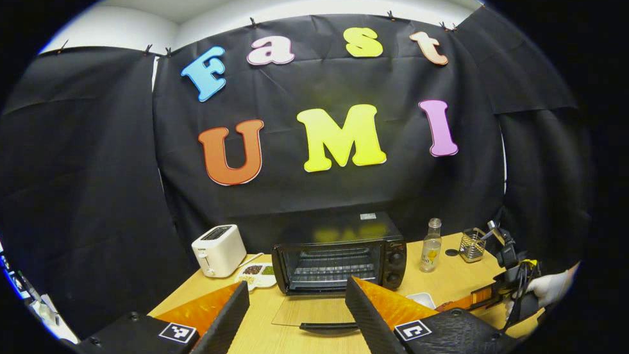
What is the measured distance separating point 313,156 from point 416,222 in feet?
1.75

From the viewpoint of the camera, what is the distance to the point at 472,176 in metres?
0.74

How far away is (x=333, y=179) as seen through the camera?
78.4cm

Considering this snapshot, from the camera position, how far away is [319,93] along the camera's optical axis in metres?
0.78

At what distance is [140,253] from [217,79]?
0.94 m

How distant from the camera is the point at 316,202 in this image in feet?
2.59

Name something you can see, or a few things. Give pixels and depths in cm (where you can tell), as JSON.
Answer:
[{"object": "wire holder", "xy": [472, 245]}, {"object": "clear bottle", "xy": [431, 246]}, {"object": "white toaster", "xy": [219, 251], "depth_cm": 55.6}, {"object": "black electric oven", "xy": [339, 259], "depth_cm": 57.6}]

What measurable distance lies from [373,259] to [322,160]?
451 millimetres

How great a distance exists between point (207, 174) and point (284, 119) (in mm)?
418

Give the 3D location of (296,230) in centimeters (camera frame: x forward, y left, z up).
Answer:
(53.6, 4.8, -16.5)

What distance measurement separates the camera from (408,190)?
76.5 cm

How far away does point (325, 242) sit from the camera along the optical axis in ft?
1.43

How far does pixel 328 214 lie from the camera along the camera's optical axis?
2.583 feet

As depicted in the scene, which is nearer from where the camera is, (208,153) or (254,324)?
(254,324)

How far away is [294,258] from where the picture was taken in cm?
54.0

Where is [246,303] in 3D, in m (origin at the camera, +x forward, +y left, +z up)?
(0.118, 0.049, -0.106)

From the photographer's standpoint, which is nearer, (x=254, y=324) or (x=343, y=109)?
(x=254, y=324)

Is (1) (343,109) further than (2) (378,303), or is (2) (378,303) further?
(1) (343,109)
